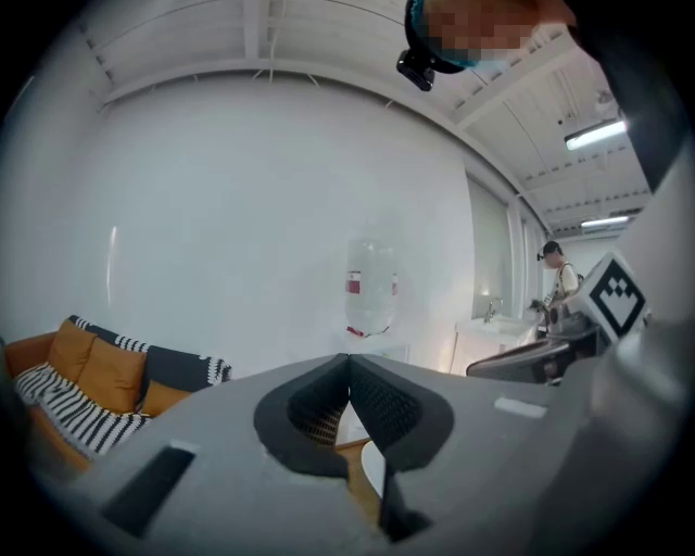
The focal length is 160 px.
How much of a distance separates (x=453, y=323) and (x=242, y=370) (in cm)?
153.9

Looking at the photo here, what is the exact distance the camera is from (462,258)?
1.27 metres

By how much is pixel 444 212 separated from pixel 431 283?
0.63m

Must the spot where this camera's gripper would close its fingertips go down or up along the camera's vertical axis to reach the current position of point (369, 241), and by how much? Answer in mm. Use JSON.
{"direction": "up", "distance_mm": 206}

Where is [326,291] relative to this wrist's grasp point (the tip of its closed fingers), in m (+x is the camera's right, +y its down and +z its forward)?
(-0.121, 0.038, 0.774)

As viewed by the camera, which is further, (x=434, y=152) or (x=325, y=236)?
(x=434, y=152)

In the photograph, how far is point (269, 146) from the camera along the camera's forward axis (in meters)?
0.80

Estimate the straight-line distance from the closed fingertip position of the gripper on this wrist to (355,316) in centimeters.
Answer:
62.6

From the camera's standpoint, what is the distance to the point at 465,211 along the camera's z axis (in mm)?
1330

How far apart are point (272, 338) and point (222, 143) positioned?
1223mm

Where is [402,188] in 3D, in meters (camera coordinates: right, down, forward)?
(0.399, -0.625, 1.072)

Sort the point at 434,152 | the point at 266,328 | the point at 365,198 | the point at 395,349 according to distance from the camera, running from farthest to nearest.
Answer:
the point at 434,152, the point at 365,198, the point at 266,328, the point at 395,349

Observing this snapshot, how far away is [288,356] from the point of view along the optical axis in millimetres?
808

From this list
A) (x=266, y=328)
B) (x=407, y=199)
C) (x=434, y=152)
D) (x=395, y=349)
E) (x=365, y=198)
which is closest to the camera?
(x=395, y=349)

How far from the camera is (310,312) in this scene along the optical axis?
33.63 inches

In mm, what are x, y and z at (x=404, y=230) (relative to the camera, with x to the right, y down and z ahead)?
(389, -299, 1059)

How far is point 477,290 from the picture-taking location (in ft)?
5.15

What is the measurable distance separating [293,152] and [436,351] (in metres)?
1.73

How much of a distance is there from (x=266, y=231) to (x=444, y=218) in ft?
4.33

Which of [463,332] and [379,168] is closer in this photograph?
[379,168]

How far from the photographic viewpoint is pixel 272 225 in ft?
2.65

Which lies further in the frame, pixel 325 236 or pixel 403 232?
pixel 403 232

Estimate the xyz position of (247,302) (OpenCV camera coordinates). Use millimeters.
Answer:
(-511, 142, 757)

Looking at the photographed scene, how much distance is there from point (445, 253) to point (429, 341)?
69.9 cm

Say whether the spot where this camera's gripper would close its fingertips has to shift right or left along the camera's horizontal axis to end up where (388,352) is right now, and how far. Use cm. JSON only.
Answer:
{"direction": "right", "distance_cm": 16.8}

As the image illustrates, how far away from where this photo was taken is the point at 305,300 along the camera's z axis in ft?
2.79

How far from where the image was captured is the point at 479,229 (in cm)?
164.3
